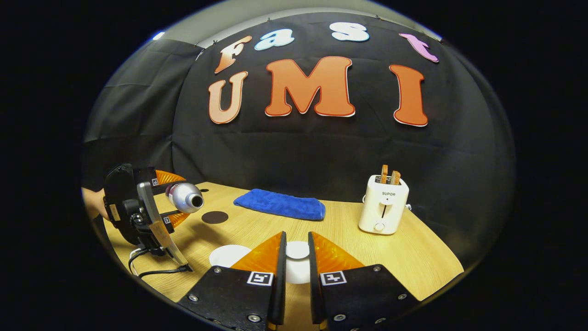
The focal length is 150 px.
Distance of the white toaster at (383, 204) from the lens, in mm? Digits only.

309

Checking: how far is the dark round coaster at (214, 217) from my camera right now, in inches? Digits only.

17.1

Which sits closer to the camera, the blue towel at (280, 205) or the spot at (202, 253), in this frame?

spot at (202, 253)

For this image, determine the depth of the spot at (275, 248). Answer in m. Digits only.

0.109

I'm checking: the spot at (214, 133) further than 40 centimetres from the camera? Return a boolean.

True

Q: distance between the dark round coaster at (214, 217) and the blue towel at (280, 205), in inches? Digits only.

9.9

